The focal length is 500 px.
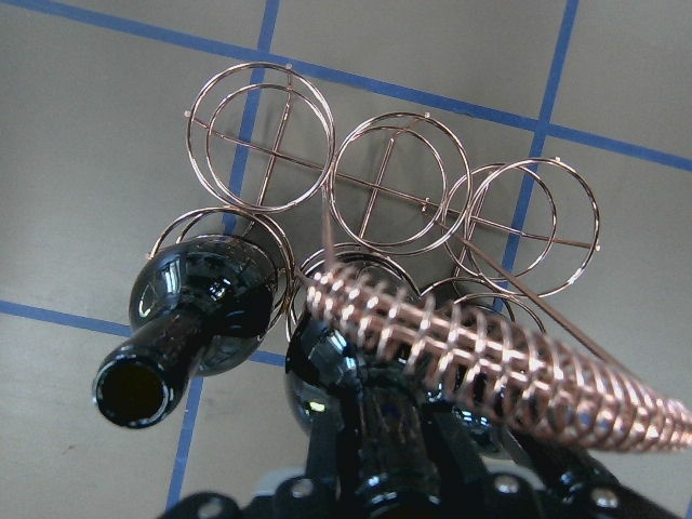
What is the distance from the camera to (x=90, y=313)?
1.346 ft

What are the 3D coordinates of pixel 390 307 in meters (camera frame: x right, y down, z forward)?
(0.008, 0.010, 0.099)

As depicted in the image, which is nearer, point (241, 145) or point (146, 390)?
point (146, 390)

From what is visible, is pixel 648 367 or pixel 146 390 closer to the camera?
pixel 146 390

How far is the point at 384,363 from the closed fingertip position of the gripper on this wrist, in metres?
0.03

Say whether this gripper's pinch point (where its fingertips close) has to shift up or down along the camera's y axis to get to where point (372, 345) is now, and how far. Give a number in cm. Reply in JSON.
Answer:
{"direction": "up", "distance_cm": 4.2}

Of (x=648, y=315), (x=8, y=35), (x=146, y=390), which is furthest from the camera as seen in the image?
(x=648, y=315)

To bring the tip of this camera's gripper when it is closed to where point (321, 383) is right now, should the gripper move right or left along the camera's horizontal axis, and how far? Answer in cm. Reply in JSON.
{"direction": "left", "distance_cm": 2.2}

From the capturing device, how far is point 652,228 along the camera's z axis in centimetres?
43.4

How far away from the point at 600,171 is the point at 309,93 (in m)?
0.25

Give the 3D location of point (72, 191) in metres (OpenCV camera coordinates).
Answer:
(-0.222, -0.051, 0.396)

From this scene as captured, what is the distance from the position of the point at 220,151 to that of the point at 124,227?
3.87 inches

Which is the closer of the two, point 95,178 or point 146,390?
point 146,390

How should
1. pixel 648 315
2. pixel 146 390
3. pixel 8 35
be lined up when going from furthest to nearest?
1. pixel 648 315
2. pixel 8 35
3. pixel 146 390

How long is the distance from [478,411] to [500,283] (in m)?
0.34

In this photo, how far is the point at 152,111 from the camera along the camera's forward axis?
393mm

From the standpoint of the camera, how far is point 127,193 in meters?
0.40

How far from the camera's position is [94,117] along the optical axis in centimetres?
39.0

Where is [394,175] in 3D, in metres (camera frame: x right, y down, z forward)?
(0.034, -0.066, 0.412)

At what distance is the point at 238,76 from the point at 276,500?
354mm

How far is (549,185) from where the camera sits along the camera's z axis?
1.389 ft

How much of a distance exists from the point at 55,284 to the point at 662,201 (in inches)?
20.29

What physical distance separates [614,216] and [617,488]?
0.38m

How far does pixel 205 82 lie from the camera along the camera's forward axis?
0.39 metres

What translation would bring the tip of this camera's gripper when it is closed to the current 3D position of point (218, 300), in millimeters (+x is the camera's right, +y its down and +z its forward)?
(-72, -40, 71)

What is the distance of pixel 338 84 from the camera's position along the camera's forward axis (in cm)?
40.1

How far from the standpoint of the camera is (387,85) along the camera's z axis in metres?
0.40
